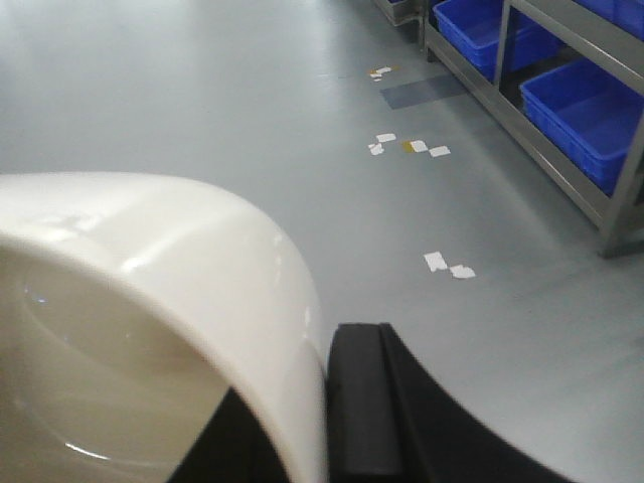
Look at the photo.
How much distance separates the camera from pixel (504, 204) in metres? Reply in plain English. I'd say 1.50 m.
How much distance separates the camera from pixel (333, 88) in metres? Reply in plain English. I'd say 2.16 m.
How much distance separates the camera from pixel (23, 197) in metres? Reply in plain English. I'd say 0.10 m.
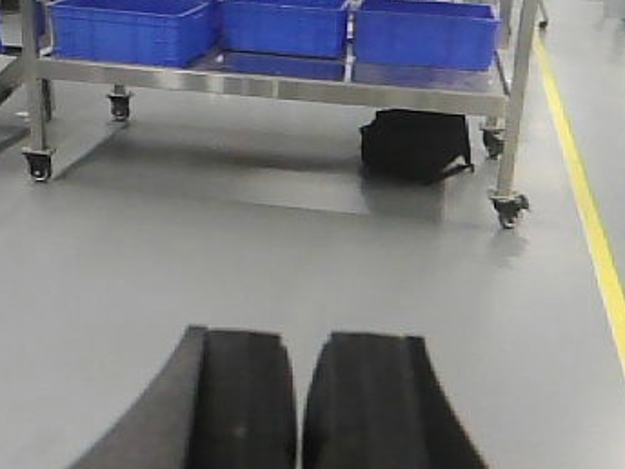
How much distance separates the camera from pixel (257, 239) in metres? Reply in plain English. I'd say 2.37 m.
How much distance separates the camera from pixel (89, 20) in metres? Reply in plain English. I'd say 2.54 m.
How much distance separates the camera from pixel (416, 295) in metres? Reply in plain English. I'd say 2.14 m.
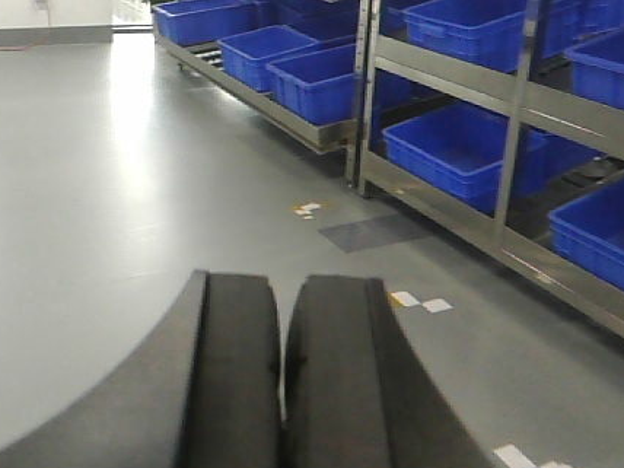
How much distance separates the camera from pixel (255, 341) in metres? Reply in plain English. I'd say 0.10 m.
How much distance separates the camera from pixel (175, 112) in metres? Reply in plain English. I'd say 3.22 m.
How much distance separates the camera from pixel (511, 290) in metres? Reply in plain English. I'd say 1.95 m.
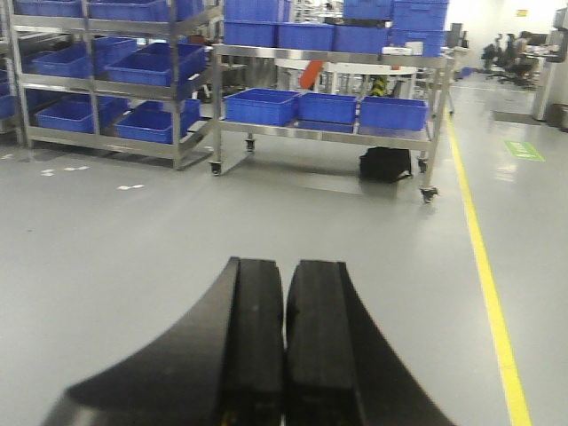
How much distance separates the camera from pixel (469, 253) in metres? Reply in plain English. I'd say 2.09 m.
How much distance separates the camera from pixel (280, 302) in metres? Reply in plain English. I'd say 0.10 m.
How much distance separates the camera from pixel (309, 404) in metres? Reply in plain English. I'd say 0.07 m.
